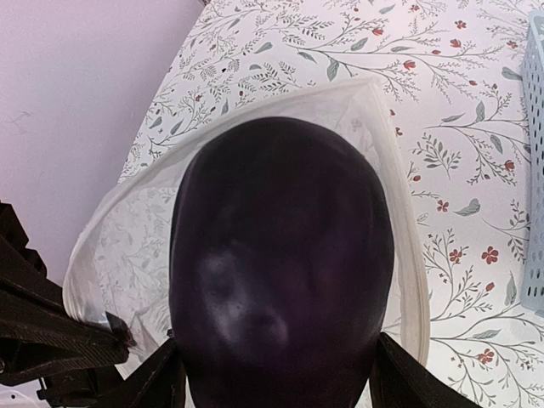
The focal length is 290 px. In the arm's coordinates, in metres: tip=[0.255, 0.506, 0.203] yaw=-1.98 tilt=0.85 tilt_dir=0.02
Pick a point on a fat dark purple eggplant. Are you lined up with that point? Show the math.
Fat dark purple eggplant: pixel (280, 254)
Spot straight below the gripper: (277, 350)
Offset right in the image ~ 0.020 m
Offset up in the image ~ 0.029 m
Image right, in the arm's axes = (cos(yaw), sin(yaw)) = (cos(-1.98), sin(-1.98)) = (-0.398, -0.917)
Image up, in the arm's axes = (-sin(yaw), cos(yaw)) = (0.917, -0.398)
Move = offset right * image right + offset up * image up = 0.020 * (-0.398, -0.917) + 0.029 * (0.917, -0.398) = (0.019, -0.030) m
Target = tip + move = (0.255, 0.506) + (0.019, -0.030) = (0.274, 0.476) m
Distance to move = sqrt(0.019**2 + (-0.030)**2) = 0.036 m
Lined up (within 0.02 m)? 0.036 >= 0.02, so no
